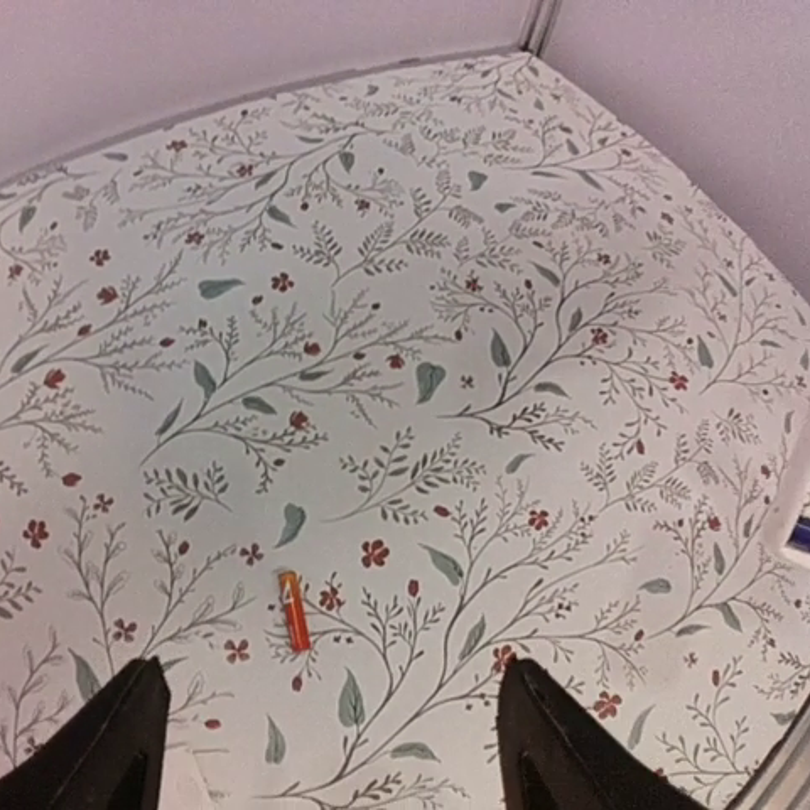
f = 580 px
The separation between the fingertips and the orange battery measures 206 millimetres.
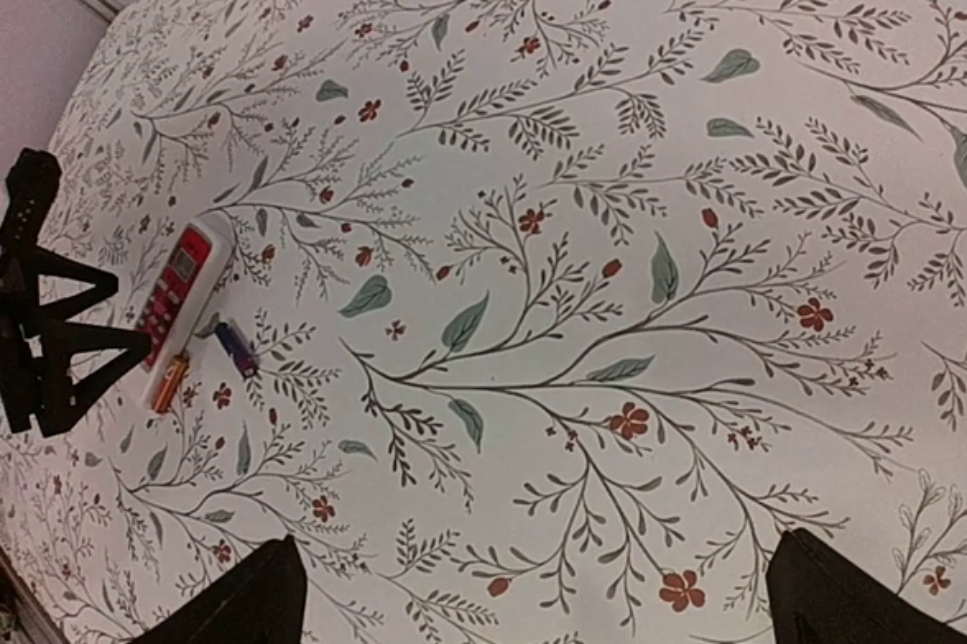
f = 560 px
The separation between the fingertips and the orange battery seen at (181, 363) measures 325 millimetres.
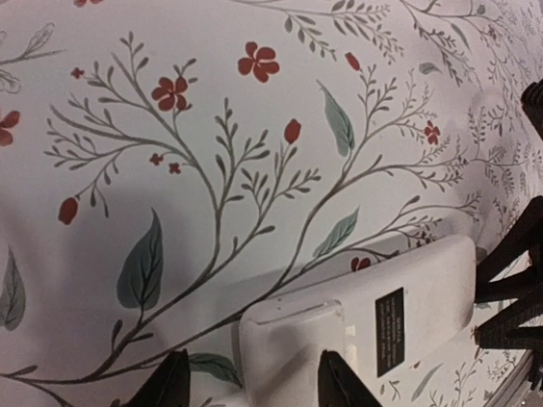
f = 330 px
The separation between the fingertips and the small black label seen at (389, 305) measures 60 millimetres.
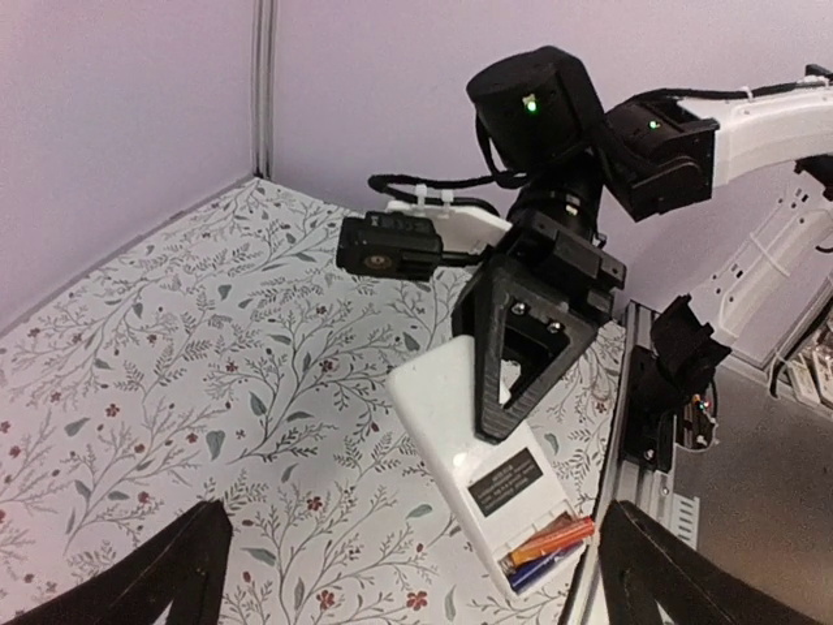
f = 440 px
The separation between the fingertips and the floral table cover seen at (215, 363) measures 424 millimetres.
